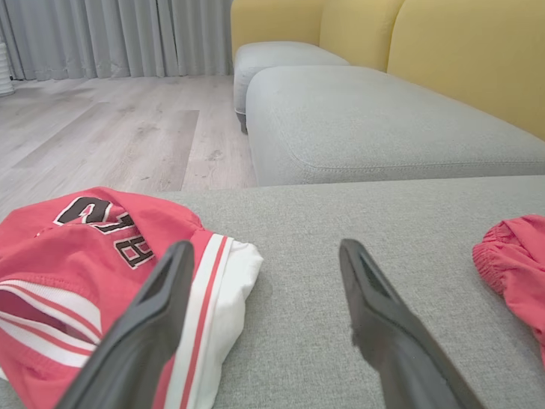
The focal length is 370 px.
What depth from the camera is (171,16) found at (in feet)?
11.150

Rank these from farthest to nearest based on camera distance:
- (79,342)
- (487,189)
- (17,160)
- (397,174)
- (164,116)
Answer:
(164,116), (17,160), (397,174), (487,189), (79,342)

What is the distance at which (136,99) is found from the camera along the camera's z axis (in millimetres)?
2694

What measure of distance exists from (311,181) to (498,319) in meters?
0.429

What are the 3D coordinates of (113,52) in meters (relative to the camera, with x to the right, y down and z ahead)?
(-1.491, -1.432, 3.461)

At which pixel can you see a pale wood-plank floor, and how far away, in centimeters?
(11,141), 183.4 centimeters

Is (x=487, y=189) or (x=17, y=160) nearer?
(x=487, y=189)

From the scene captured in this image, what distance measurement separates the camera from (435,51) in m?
1.262

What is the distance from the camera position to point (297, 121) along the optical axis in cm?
83.5

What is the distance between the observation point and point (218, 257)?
0.869 ft

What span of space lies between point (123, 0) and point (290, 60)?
228.8cm

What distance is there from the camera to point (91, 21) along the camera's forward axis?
332.3cm

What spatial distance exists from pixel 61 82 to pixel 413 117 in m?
3.448

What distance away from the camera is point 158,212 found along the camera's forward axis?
30.6 centimetres

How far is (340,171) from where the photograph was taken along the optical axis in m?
0.648

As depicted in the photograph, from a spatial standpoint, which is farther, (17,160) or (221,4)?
(221,4)

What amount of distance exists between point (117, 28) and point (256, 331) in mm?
3834

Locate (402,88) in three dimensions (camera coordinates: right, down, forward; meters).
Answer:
(0.398, -0.353, 1.140)
